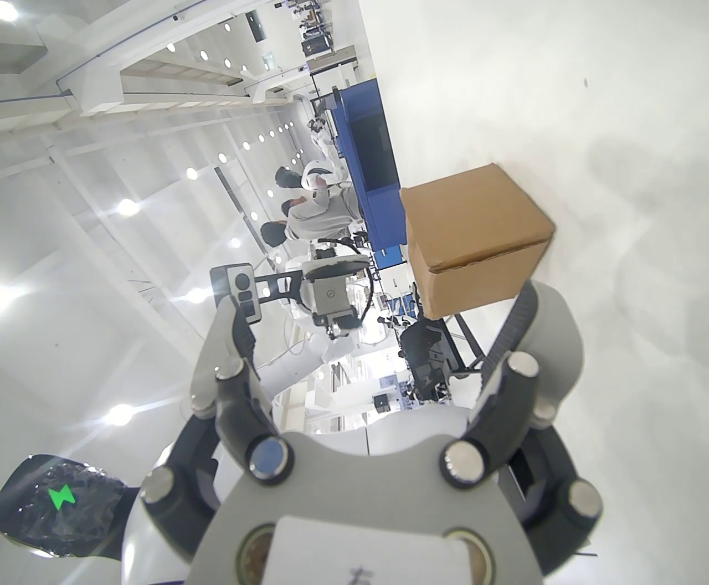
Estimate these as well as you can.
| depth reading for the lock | No lock in view |
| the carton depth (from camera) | 17.1 centimetres |
